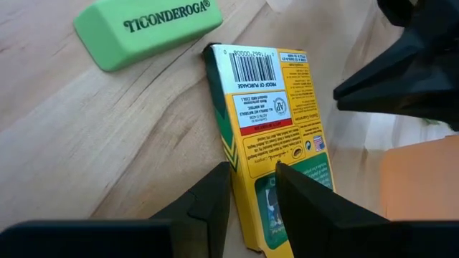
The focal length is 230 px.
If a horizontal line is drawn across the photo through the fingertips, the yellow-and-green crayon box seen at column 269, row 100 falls above it.
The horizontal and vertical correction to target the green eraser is 41 mm left and 62 mm up.
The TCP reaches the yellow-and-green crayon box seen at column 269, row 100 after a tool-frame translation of 9 mm right, 29 mm up and 20 mm forward.
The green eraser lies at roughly 85 mm from the camera.
